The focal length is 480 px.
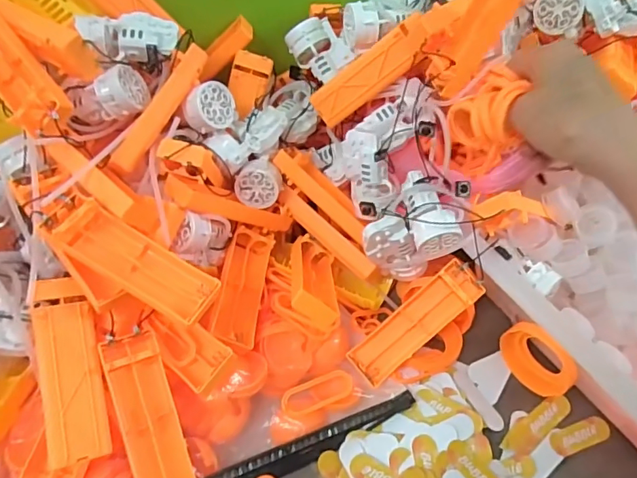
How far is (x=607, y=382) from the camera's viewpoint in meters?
0.295

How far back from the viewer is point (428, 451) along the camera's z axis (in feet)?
1.117

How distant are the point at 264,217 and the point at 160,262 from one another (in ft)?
0.379

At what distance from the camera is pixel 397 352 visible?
36.8 cm

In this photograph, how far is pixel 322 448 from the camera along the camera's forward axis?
35.2 cm

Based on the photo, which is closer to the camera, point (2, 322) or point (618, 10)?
point (2, 322)

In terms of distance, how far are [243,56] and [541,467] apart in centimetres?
39.8

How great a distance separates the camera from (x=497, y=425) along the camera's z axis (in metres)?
0.363

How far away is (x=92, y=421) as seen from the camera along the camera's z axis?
0.289 metres

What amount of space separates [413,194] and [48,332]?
0.264 meters

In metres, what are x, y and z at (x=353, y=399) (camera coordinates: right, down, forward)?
(0.026, 0.119, 0.358)

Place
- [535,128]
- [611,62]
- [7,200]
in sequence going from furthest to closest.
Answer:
[611,62] > [7,200] > [535,128]

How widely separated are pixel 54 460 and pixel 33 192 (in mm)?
164

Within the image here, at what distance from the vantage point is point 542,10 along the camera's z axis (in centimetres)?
37.1

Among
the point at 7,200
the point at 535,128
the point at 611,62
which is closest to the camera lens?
the point at 535,128

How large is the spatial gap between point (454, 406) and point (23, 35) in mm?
402

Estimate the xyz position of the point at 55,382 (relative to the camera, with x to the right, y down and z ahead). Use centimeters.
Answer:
(-15.3, 8.3, 28.7)

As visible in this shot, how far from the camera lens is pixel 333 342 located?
1.232 feet

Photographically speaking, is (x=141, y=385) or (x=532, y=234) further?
(x=532, y=234)

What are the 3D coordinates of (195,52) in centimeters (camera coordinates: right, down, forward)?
(-9.3, -14.1, 37.1)

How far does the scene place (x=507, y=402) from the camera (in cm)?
37.6

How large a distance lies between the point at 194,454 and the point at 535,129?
301 mm
